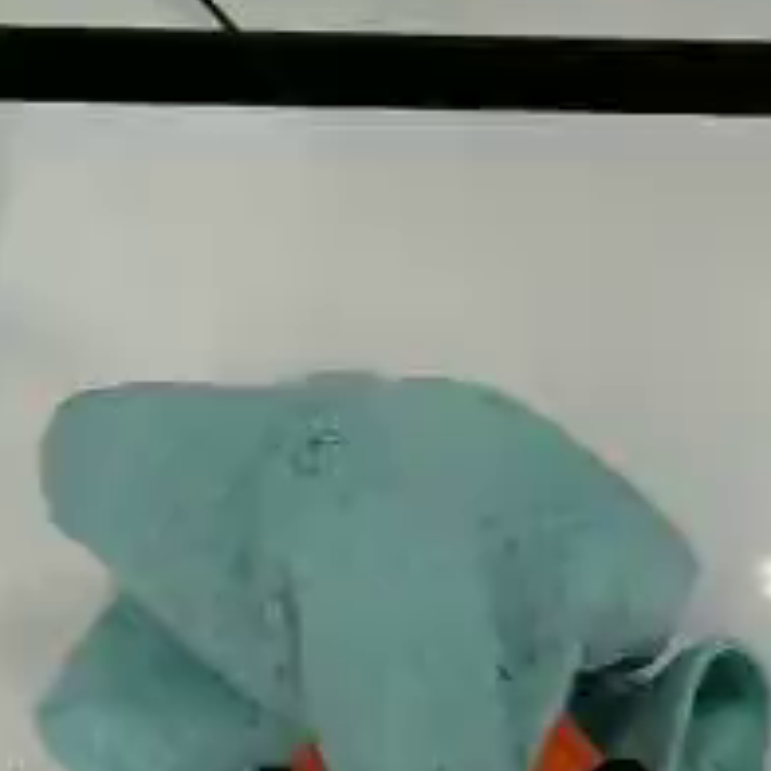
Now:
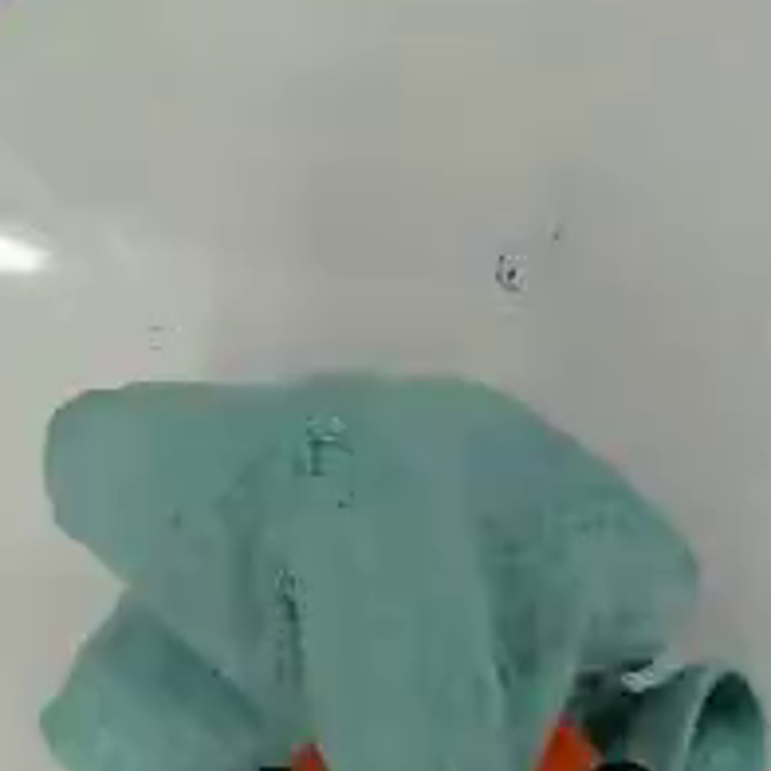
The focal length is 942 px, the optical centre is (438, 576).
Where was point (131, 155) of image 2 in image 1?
[6, 577]
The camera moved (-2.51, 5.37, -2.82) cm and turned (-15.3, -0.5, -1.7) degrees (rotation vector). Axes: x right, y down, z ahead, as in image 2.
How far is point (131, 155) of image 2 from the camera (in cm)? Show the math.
Same point in image 1: (6, 577)
Lens distortion: small
Without the rotation = (6, 577) rotated by (15.3, 0.5, 1.7) degrees = (4, 306)
Disparity in y = 306 - 155 = 151 px
Pixels from centre = 306 - 576 = -270 px
Depth = (focal length × move down - pixels from centre × move ahead) / disparity = (942 × 5.37 - (-270) × (-2.82)) / 151 = (5058.54 - 761.4) / 151 = 4297.14 / 151 = 28.5 cm
